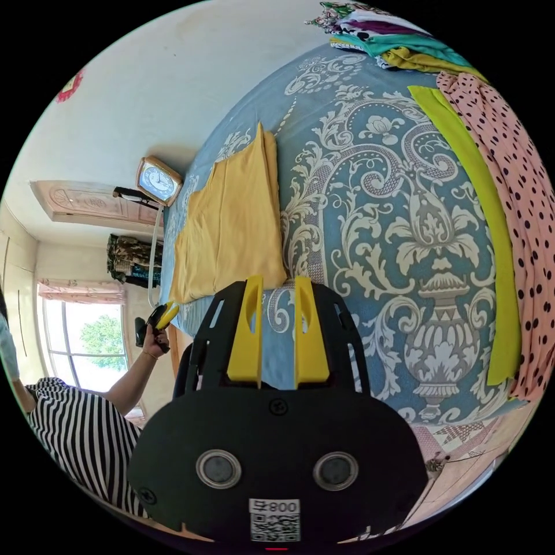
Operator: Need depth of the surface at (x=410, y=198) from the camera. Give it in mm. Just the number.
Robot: 125
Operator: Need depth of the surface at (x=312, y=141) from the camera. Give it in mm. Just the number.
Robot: 213
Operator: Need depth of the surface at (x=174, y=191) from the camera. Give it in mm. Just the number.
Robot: 1014
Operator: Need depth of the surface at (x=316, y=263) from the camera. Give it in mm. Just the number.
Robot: 205
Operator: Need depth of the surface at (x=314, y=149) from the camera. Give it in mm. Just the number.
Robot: 211
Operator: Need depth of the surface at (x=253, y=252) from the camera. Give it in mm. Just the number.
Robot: 287
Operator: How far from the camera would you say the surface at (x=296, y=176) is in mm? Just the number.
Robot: 238
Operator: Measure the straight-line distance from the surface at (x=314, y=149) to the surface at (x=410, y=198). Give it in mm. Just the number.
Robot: 176
